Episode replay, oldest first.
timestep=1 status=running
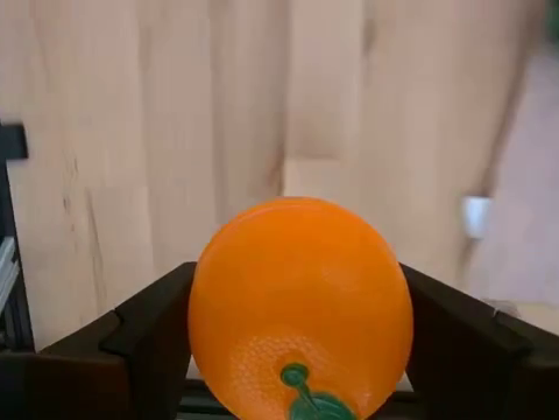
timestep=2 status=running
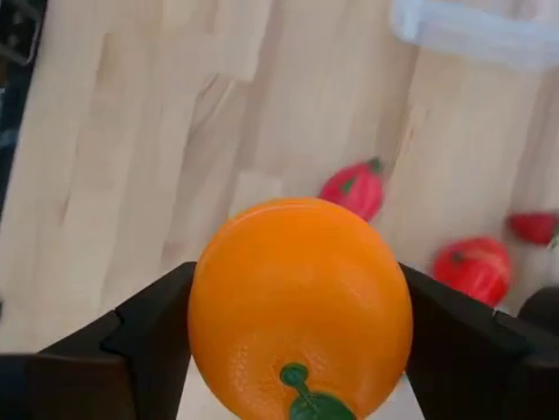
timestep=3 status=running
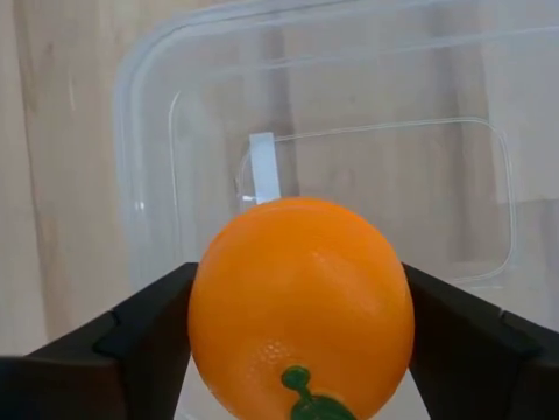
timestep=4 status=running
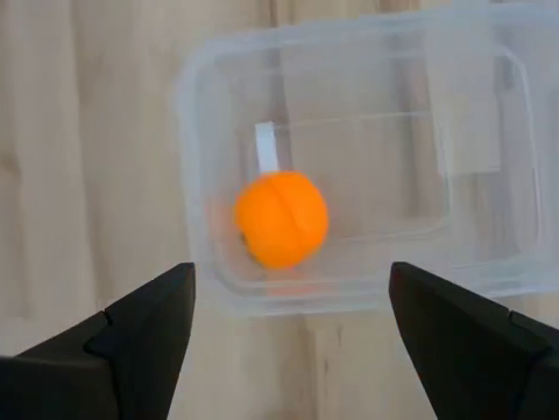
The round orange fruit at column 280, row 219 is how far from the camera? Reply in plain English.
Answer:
Close to 19.6 cm.
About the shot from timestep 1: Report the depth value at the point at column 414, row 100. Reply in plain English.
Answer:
Roughly 23.2 cm from the viewpoint.
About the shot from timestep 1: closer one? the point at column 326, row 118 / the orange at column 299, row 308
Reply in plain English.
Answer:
The nearer one is the orange at column 299, row 308.
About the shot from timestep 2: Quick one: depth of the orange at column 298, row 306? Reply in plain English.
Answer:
Its depth is about 7.4 cm.
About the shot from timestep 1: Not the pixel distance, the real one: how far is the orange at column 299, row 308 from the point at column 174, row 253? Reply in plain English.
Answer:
That's roughly 20.4 cm.
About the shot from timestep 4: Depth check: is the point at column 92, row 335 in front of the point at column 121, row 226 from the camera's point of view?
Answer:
Yes.
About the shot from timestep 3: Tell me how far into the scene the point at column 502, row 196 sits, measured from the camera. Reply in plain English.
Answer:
I'd estimate 18.2 cm.
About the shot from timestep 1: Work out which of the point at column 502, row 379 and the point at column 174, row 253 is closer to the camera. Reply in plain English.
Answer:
That's the point at column 502, row 379.
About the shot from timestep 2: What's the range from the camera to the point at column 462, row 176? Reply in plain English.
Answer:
Estimated at 34.8 cm.
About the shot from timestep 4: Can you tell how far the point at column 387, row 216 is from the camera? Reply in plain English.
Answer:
The point at column 387, row 216 sits about 24.7 cm away.
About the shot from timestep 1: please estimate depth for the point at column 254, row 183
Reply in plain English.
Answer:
Depth: 24.8 cm.
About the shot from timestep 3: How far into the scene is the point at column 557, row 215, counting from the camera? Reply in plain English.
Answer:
18.1 cm.
